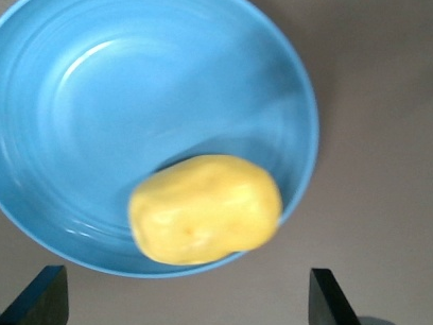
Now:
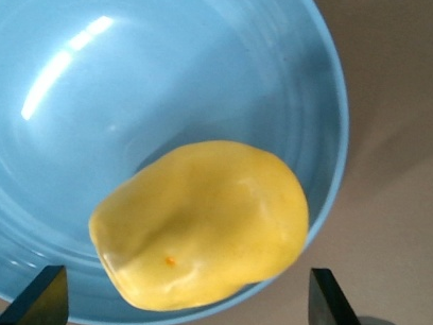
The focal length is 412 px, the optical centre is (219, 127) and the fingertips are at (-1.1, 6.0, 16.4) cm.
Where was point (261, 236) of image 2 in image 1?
[251, 221]
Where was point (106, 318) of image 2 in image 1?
[139, 271]
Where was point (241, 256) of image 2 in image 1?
[235, 233]
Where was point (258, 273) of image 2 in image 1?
[245, 245]
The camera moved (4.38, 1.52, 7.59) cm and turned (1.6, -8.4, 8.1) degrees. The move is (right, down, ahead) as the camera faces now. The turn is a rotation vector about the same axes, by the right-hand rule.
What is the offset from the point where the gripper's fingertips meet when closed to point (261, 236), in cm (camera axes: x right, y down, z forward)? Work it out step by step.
Match in image 1: (251, 221)
Lens distortion: small
Without the rotation = (251, 221) rotated by (-1.6, 8.4, -8.1) degrees = (327, 226)
Shift in x = 327 - 261 = 66 px
Pixels from centre = 327 - 219 = 108 px
Depth = (focal length * move right - pixels from centre * move ahead) / shift = (412 * 4.38 - 108 * 7.59) / 66 = (1804.56 - 819.72) / 66 = 984.84 / 66 = 14.9 cm
Right of the camera = (x - centre x) * depth / focal length = (261 - 219) * 14.9 / 412 = 1.5 cm
Down from the camera = (y - centre y) * depth / focal length = (236 - 127) * 14.9 / 412 = 3.9 cm
Offset = (right, down, depth) - fingertips = (1.5, 3.9, 14.9) - (-1.1, 6.0, 16.4) = (2.6, -2.1, -1.5) cm
Is that point where the fingertips would close? no
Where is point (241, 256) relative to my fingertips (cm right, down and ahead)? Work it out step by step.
Match in image 1: (235, 233)
Lens distortion: small
Without the rotation = (235, 233) rotated by (-1.6, 8.4, -8.1) degrees = (313, 240)
Shift in x = 313 - 241 = 72 px
Pixels from centre = 313 - 219 = 94 px
Depth = (focal length * move right - pixels from centre * move ahead) / shift = (412 * 4.38 - 94 * 7.59) / 72 = (1804.56 - 713.46) / 72 = 1091.1 / 72 = 15.2 cm
Right of the camera = (x - centre x) * depth / focal length = (241 - 219) * 15.2 / 412 = 0.8 cm
Down from the camera = (y - centre y) * depth / focal length = (256 - 127) * 15.2 / 412 = 4.8 cm
Offset = (right, down, depth) - fingertips = (0.8, 4.8, 15.2) - (-1.1, 6.0, 16.4) = (1.9, -1.2, -1.2) cm
Is that point where the fingertips would close? maybe
